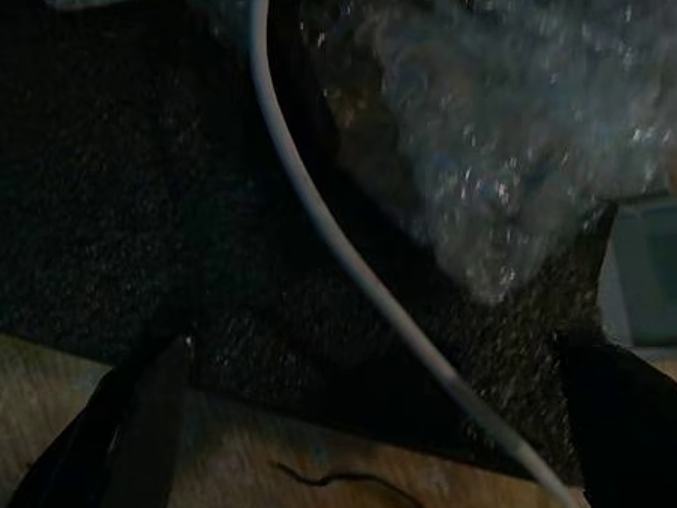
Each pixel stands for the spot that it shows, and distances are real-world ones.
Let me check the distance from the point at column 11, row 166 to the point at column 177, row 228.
It comes to 4.2 cm.

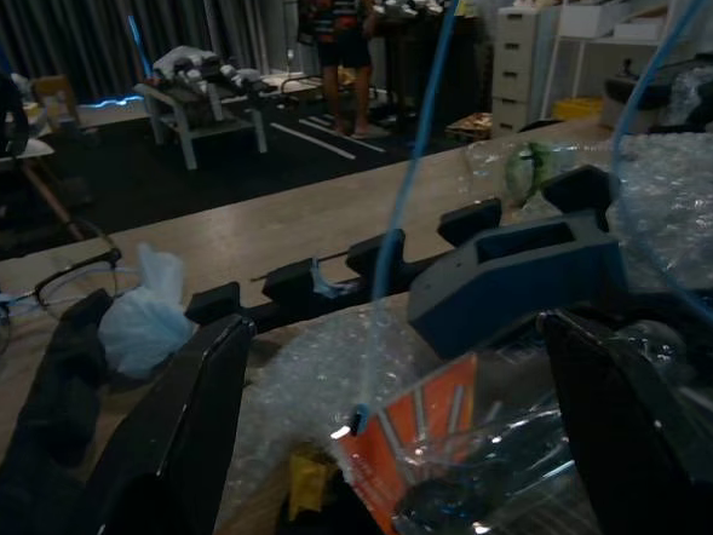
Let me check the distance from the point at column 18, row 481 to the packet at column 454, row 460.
It comes to 18.0 cm.

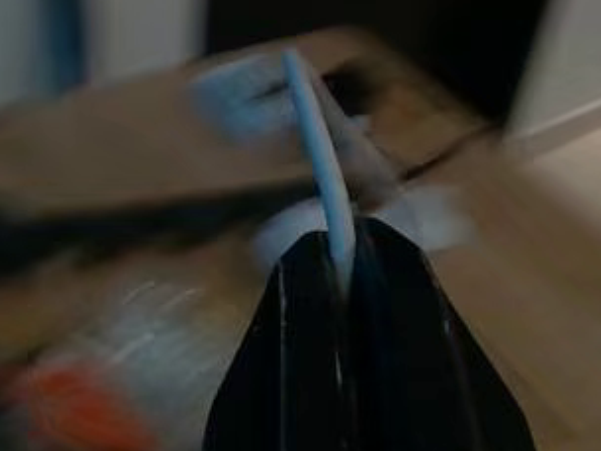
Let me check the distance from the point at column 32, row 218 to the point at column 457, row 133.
It comes to 33.9 cm.

